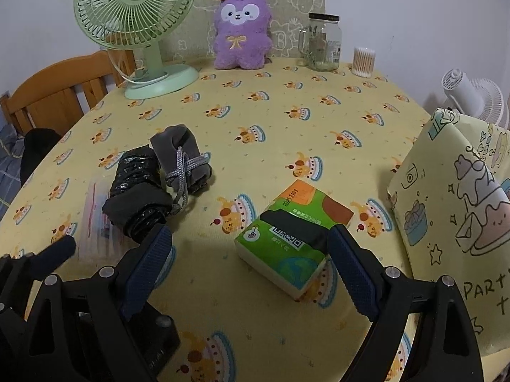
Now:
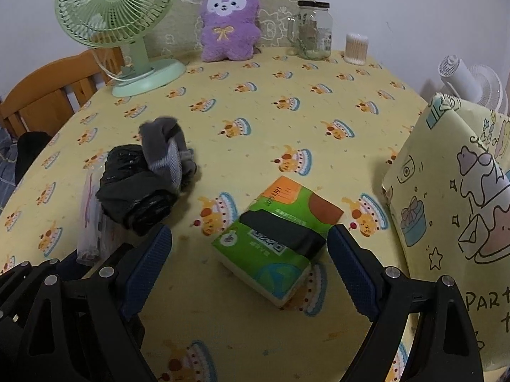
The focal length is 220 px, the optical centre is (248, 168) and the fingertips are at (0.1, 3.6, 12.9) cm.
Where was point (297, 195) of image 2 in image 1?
[312, 197]
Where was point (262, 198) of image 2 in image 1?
[280, 199]
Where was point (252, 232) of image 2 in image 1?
[273, 229]
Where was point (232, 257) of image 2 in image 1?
[256, 251]
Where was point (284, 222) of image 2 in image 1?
[301, 221]
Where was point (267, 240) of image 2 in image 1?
[287, 236]
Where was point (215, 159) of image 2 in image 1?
[233, 163]
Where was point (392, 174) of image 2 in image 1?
[397, 181]
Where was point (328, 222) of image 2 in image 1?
[340, 221]
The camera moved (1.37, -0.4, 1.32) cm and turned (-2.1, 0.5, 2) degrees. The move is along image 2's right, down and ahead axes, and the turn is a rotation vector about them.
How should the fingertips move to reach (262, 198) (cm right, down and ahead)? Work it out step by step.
Match in image 1: (280, 199)
Lens distortion: small
Corrected for the turn = (280, 199) rotated by (2.1, -0.5, -2) degrees = (279, 190)
Disparity in x = 279 - 262 = 17 px
Pixels from centre = 279 - 248 = 31 px
Depth = (focal length * move right - pixels from centre * move ahead) / disparity = (220 * 1.37 - 31 * 1.32) / 17 = (301.4 - 40.92) / 17 = 260.48 / 17 = 15.3 cm
Right of the camera = (x - centre x) * depth / focal length = (262 - 248) * 15.3 / 220 = 1.0 cm
Down from the camera = (y - centre y) * depth / focal length = (198 - 168) * 15.3 / 220 = 2.1 cm
Offset = (right, down, depth) - fingertips = (1.0, 2.1, 15.3) - (0.1, 3.6, 12.9) = (0.9, -1.5, 2.4) cm
Is that point where the fingertips would close? no
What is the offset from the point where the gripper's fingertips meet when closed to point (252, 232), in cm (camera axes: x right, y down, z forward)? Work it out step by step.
Match in image 1: (273, 229)
Lens distortion: small
Corrected for the turn = (273, 229) rotated by (2.1, -0.5, -2) degrees = (273, 219)
Disparity in x = 273 - 252 = 21 px
Pixels from centre = 273 - 248 = 25 px
Depth = (focal length * move right - pixels from centre * move ahead) / disparity = (220 * 1.37 - 25 * 1.32) / 21 = (301.4 - 33) / 21 = 268.4 / 21 = 12.8 cm
Right of the camera ≈ 0.2 cm
Down from the camera ≈ 3.9 cm
Offset = (right, down, depth) - fingertips = (0.2, 3.9, 12.8) - (0.1, 3.6, 12.9) = (0.1, 0.3, -0.1) cm
Is that point where the fingertips would close? yes
